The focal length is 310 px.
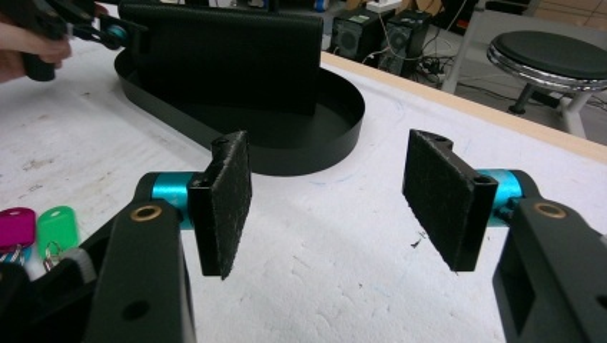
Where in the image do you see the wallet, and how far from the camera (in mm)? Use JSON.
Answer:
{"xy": [229, 65], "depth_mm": 303}

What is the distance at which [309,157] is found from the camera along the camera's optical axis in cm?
25.1

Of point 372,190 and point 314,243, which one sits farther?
point 372,190

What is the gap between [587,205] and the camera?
258mm

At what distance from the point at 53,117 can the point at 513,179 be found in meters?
0.381

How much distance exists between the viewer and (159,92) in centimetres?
33.3

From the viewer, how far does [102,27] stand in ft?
0.896

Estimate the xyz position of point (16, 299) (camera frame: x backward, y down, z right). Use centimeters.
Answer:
(-5.4, 2.3, -5.0)

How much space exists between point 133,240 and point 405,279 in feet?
0.583

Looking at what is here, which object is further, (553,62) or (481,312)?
(553,62)

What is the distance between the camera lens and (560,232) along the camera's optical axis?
0.063 m

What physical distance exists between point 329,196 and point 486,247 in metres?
0.118

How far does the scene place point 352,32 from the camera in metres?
1.482

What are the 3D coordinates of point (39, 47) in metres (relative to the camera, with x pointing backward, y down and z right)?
(-0.275, -0.110, -0.235)

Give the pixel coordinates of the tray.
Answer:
[315,146]

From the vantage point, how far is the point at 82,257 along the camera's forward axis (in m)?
0.068

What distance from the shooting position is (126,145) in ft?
0.921

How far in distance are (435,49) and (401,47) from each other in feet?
2.294

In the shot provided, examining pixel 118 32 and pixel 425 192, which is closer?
pixel 425 192
